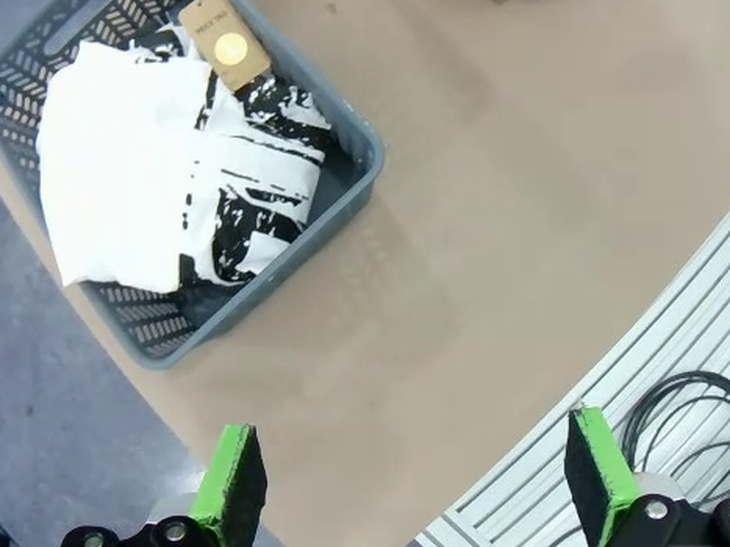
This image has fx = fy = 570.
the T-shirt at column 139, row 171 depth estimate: 0.37 m
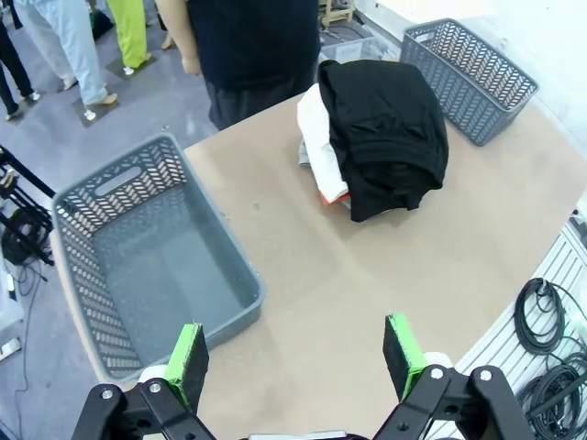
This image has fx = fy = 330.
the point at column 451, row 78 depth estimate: 0.59 m
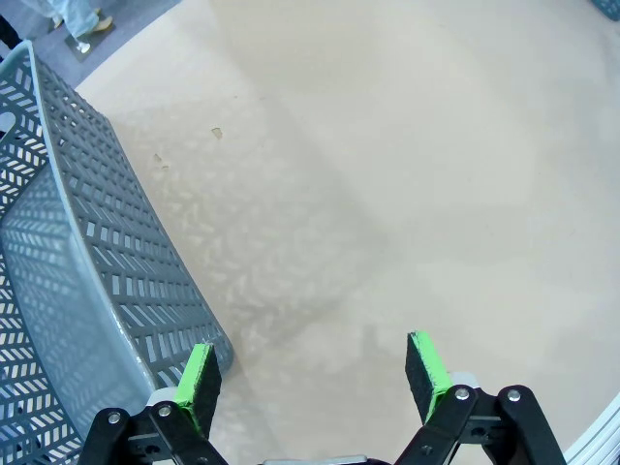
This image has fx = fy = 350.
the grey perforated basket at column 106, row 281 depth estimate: 0.15 m
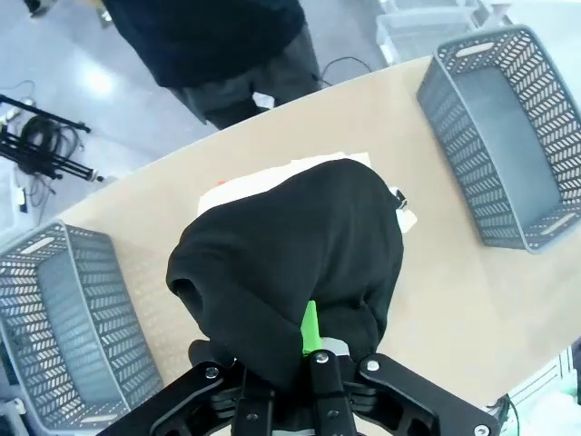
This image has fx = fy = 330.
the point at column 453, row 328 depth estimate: 0.44 m
